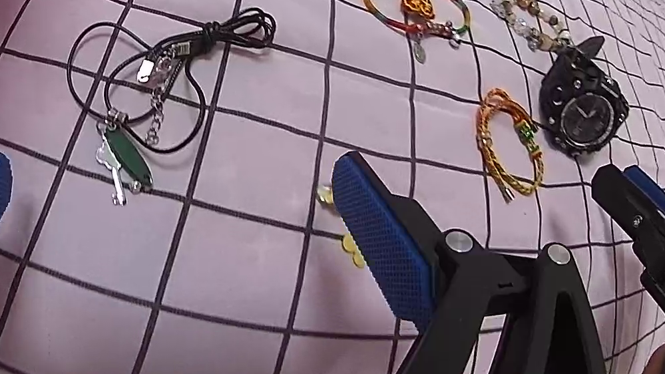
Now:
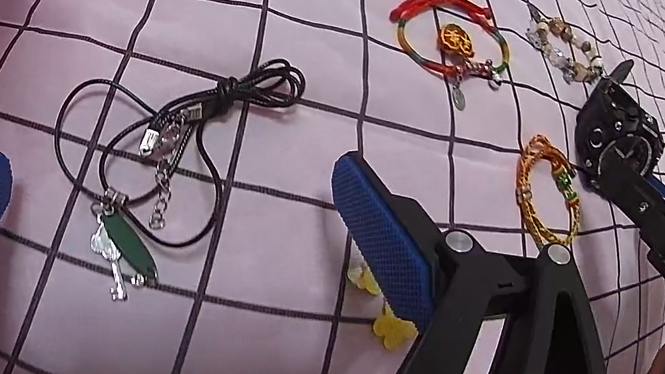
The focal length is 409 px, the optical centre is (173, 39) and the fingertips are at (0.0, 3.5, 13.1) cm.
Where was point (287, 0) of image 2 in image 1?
out of view
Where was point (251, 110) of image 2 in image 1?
[231, 50]
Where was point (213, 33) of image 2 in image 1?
out of view
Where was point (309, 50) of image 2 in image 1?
[282, 5]
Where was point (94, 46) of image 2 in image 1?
out of view
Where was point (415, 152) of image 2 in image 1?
[378, 95]
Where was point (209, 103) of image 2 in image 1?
[196, 43]
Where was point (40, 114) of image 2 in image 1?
[54, 52]
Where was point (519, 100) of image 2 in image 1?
[480, 59]
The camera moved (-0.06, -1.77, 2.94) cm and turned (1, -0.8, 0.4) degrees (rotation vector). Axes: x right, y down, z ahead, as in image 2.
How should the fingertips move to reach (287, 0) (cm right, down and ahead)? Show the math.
Same point in image 1: out of view, so can't triangulate
Depth by eye ≈ 17.6 cm
Right of the camera ≈ 5.1 cm
Down from the camera ≈ -1.7 cm
Offset = (right, down, depth) - fingertips = (5.1, -1.7, 17.6) - (0.0, 3.5, 13.1) = (5.1, -5.2, 4.5) cm
Would the fingertips close on that exact spot? no
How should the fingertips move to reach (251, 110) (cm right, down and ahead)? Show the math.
Same point in image 1: (231, 50)
Lens distortion: small
Corrected for the turn = (231, 50) rotated by (-1, 0.8, -0.4) degrees = (237, 57)
Parallax in y = 57 - 110 = -53 px
Pixels from centre = 57 - 39 = 18 px
Depth = (focal length × move down - pixels from centre × move ahead) / parallax = (409 × (-1.77) - 18 × 2.94) / (-53) = (-723.93 - 52.92) / (-53) = -776.85 / (-53) = 14.7 cm
Right of the camera = (x - centre x) × depth / focal length = (251 - 173) × 14.7 / 409 = 2.8 cm
Down from the camera = (y - centre y) × depth / focal length = (110 - 39) × 14.7 / 409 = 2.6 cm
Offset = (right, down, depth) - fingertips = (2.8, 2.6, 14.7) - (0.0, 3.5, 13.1) = (2.8, -0.9, 1.6) cm
Would the fingertips close on that exact spot? no
